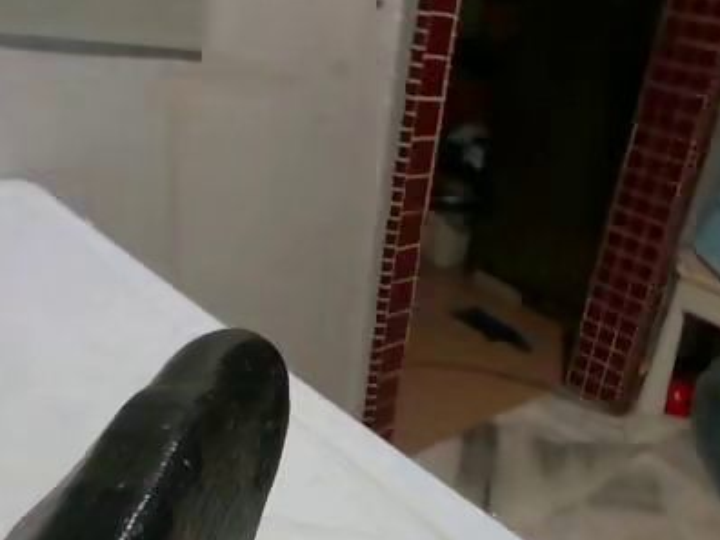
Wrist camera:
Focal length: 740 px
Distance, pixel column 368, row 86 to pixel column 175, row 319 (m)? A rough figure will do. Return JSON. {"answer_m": 0.52}
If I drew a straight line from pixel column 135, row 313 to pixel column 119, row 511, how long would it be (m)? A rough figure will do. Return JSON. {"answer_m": 0.46}
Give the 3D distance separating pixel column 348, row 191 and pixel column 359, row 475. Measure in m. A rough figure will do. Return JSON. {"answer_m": 0.64}
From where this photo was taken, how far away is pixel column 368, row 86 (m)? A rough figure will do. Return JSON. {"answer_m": 0.93}
